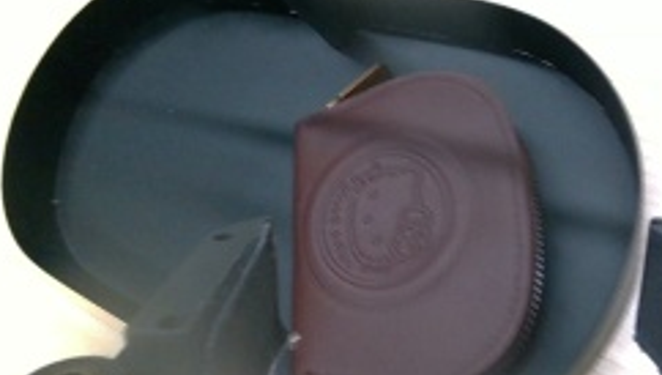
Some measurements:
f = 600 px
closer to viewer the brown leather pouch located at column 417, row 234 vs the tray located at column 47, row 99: The brown leather pouch
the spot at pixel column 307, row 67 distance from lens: 26.9cm
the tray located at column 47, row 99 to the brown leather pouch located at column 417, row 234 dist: 22.9cm
